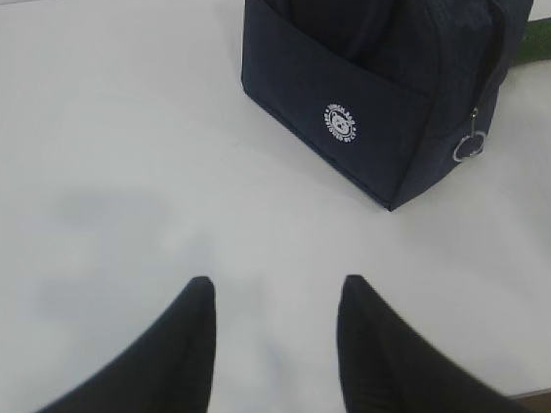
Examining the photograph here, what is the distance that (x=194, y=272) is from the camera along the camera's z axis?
384 millimetres

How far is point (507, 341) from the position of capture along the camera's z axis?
35.4 cm

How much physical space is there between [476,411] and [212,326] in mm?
63

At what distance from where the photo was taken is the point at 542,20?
520mm

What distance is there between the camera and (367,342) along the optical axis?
8.9cm

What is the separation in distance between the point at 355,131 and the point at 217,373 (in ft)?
0.682

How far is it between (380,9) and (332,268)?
19.5 centimetres

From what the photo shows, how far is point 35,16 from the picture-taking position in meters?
0.586

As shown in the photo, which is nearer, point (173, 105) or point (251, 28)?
point (251, 28)

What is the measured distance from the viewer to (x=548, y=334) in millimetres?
356

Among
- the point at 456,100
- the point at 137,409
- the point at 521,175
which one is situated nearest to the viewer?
the point at 137,409

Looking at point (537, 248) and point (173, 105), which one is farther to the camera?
point (173, 105)

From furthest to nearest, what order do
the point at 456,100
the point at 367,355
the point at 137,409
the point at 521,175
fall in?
the point at 521,175, the point at 456,100, the point at 367,355, the point at 137,409

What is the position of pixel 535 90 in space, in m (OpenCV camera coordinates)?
(0.268, -0.120, 0.499)

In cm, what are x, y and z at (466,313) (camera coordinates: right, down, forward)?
(14.1, 7.9, 36.5)

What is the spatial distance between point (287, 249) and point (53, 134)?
0.868 ft

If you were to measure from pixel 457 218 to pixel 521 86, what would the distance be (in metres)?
0.191

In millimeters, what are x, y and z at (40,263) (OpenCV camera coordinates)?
(-190, 46, 391)

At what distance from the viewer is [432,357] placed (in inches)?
3.26

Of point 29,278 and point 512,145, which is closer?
point 29,278

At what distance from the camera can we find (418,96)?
320 millimetres

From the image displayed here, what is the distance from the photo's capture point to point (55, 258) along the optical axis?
0.393 m

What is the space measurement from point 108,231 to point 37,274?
6.2cm
